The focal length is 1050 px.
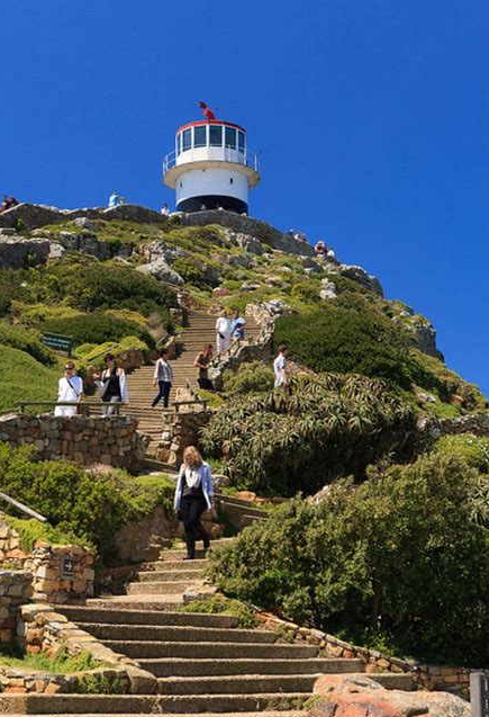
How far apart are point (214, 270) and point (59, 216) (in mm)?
10545

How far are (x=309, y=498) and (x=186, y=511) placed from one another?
9.35 feet

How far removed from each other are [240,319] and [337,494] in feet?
48.6

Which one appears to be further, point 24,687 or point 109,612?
point 109,612

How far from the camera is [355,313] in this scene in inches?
1371

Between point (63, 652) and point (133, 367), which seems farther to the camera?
point (133, 367)

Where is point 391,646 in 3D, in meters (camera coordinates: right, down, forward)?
(1.89, 3.70, 13.43)

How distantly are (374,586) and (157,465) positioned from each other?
6142mm

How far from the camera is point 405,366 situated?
2988cm

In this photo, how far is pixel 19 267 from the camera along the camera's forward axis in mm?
41171

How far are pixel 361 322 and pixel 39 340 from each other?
9.64m

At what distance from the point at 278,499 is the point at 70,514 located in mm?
5119

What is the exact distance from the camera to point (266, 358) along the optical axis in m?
28.3

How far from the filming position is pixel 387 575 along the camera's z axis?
1367 cm

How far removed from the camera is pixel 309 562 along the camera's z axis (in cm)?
1392

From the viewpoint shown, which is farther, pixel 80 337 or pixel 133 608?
pixel 80 337

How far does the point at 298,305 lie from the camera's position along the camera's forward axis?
3907cm

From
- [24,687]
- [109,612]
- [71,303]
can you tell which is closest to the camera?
[24,687]

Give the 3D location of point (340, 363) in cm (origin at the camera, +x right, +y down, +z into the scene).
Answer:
(250, 12, 2733)

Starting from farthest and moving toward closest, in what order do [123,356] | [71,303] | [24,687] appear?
1. [71,303]
2. [123,356]
3. [24,687]

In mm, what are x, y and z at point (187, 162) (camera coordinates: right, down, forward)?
(-3573, -12190, 65190)

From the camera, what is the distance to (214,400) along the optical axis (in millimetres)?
23339

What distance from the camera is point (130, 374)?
87.9 feet
